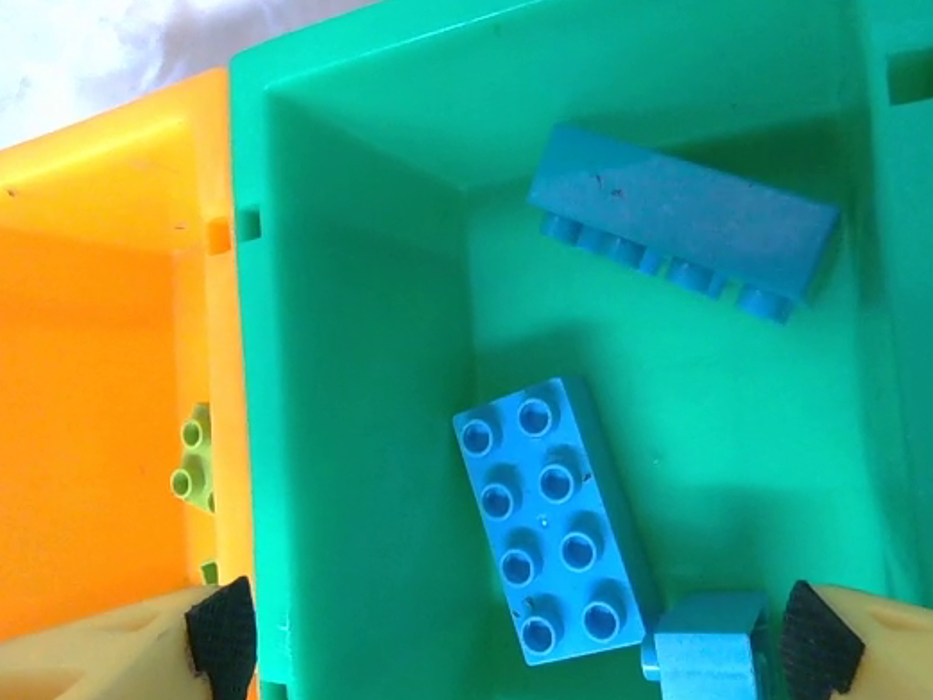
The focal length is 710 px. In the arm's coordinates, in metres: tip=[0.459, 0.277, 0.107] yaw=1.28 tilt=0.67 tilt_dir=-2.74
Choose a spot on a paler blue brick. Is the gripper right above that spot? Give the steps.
Paler blue brick: pixel (719, 686)
Where the gripper would land: (677, 513)
Gap right in the image: about 0.015 m
Gap up in the image: about -0.030 m
Image right, in the arm's axes = (cos(yaw), sin(yaw)) = (cos(1.28), sin(1.28)) = (0.287, 0.958)
Image up, in the arm's axes = (-sin(yaw), cos(yaw)) = (-0.958, 0.287)
Move = gap right * image right + gap up * image up = 0.015 * (0.287, 0.958) + (-0.030) * (-0.958, 0.287) = (0.033, 0.006) m
Goal = tip + move = (0.459, 0.277) + (0.033, 0.006) = (0.492, 0.283) m
Distance to move = sqrt(0.033^2 + 0.006^2) = 0.034 m
Lined up (within 0.02 m)? 0.034 >= 0.02, so no
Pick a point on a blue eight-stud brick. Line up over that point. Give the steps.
Blue eight-stud brick: pixel (550, 518)
Where the gripper would land: (677, 513)
Gap right in the image: about -0.027 m
Gap up in the image: about -0.001 m
Image right, in the arm's axes = (cos(yaw), sin(yaw)) = (cos(1.28), sin(1.28)) = (0.287, 0.958)
Image up, in the arm's axes = (-sin(yaw), cos(yaw)) = (-0.958, 0.287)
Move = gap right * image right + gap up * image up = -0.027 * (0.287, 0.958) + (-0.001) * (-0.958, 0.287) = (-0.007, -0.026) m
Goal = tip + move = (0.459, 0.277) + (-0.007, -0.026) = (0.452, 0.251) m
Distance to move = sqrt((-0.007)^2 + (-0.026)^2) = 0.027 m
Lined up to begin with (within 0.02 m)? 0.027 >= 0.02, so no
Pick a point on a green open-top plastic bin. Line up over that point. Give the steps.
Green open-top plastic bin: pixel (368, 131)
Where the gripper would land: (677, 513)
Gap right in the image: about -0.056 m
Gap up in the image: about 0.089 m
Image right, in the arm's axes = (cos(yaw), sin(yaw)) = (cos(1.28), sin(1.28)) = (0.287, 0.958)
Image up, in the arm's axes = (-sin(yaw), cos(yaw)) = (-0.958, 0.287)
Move = gap right * image right + gap up * image up = -0.056 * (0.287, 0.958) + 0.089 * (-0.958, 0.287) = (-0.101, -0.028) m
Goal = tip + move = (0.459, 0.277) + (-0.101, -0.028) = (0.358, 0.249) m
Distance to move = sqrt((-0.101)^2 + (-0.028)^2) = 0.105 m
Lined up to begin with (within 0.02 m)? 0.105 >= 0.02, so no
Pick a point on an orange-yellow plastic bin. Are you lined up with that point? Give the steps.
Orange-yellow plastic bin: pixel (63, 276)
Where the gripper would land: (677, 513)
Gap right in the image: about -0.182 m
Gap up in the image: about 0.067 m
Image right, in the arm's axes = (cos(yaw), sin(yaw)) = (cos(1.28), sin(1.28)) = (0.287, 0.958)
Image up, in the arm's axes = (-sin(yaw), cos(yaw)) = (-0.958, 0.287)
Move = gap right * image right + gap up * image up = -0.182 * (0.287, 0.958) + 0.067 * (-0.958, 0.287) = (-0.116, -0.155) m
Goal = tip + move = (0.459, 0.277) + (-0.116, -0.155) = (0.343, 0.122) m
Distance to move = sqrt((-0.116)^2 + (-0.155)^2) = 0.194 m
Lined up (within 0.02 m)? 0.194 >= 0.02, so no
